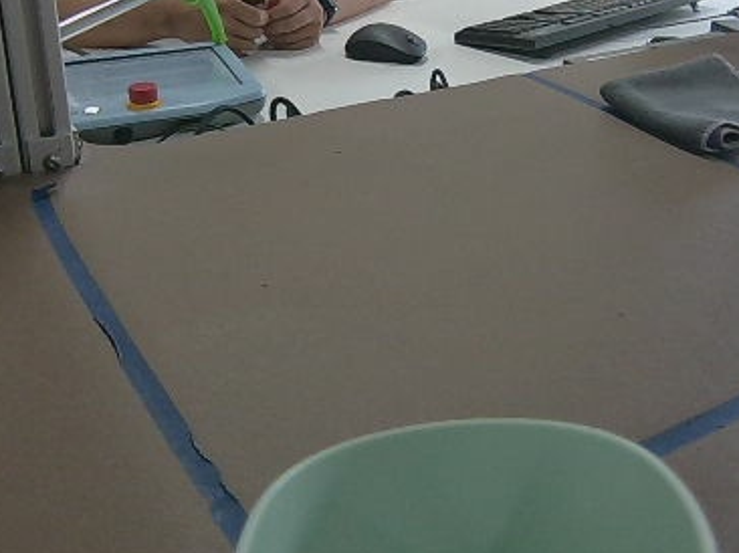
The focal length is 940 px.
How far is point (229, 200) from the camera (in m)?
0.551
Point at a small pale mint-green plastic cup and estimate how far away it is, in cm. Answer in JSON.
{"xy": [471, 521], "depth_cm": 18.4}
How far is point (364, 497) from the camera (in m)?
0.179
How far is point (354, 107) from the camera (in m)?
0.707
